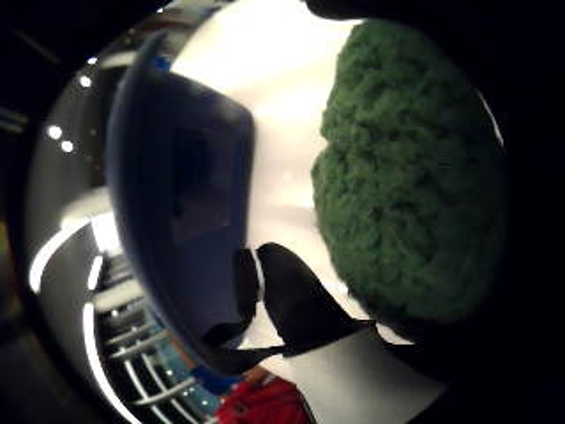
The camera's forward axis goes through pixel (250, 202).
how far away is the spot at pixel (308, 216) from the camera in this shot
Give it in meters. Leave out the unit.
0.107

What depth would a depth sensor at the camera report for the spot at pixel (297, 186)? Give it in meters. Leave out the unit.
0.110

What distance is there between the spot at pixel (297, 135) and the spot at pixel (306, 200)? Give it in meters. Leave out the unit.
0.055

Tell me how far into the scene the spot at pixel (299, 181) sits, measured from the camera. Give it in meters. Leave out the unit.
0.109

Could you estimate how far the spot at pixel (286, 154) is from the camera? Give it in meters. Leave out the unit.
0.112

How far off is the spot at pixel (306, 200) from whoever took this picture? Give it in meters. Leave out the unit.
0.107

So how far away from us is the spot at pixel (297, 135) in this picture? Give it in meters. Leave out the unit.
0.104

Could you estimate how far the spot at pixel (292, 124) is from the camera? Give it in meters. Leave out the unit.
0.105

